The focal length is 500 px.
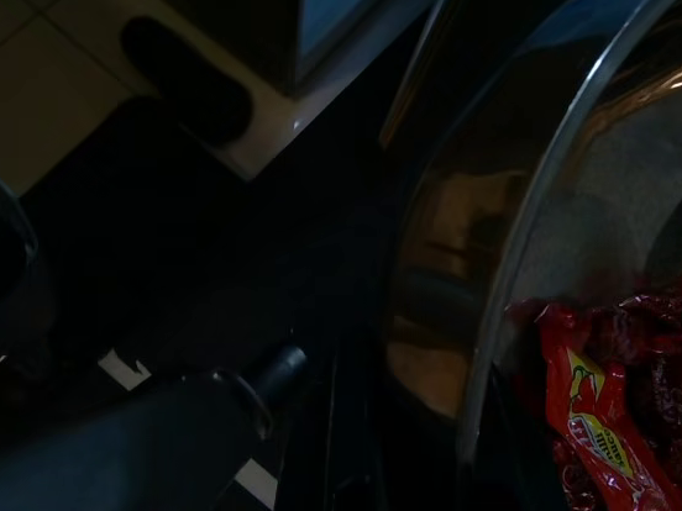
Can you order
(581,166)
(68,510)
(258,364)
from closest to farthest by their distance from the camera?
1. (581,166)
2. (68,510)
3. (258,364)

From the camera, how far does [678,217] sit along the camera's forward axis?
15.2 centimetres

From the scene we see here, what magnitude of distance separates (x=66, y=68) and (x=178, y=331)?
1.342ft

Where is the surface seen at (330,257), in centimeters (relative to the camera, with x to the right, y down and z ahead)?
(-1.5, 0.3, 68.7)

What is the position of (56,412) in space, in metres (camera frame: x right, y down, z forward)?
(-0.341, 0.189, 0.603)

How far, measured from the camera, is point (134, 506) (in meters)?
0.199

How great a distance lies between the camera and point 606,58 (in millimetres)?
61

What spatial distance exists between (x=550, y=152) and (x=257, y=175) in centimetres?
66.1

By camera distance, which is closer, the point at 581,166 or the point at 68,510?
the point at 581,166

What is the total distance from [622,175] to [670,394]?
6.4cm

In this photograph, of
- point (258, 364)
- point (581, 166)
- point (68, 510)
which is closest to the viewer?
point (581, 166)

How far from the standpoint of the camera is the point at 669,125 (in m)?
0.132

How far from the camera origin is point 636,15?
62mm

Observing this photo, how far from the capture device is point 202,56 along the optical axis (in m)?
0.718

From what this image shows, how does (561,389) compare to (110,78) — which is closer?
(561,389)

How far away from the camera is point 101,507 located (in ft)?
0.612

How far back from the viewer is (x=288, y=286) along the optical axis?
67.4 cm

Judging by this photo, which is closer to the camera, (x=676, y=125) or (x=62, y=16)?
(x=676, y=125)

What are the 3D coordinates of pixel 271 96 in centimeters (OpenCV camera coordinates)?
(-10.2, -23.0, 72.3)

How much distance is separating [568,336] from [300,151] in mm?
608

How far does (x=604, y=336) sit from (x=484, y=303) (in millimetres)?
104

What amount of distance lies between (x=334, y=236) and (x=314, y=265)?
5.0 cm

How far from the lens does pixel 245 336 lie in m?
0.655
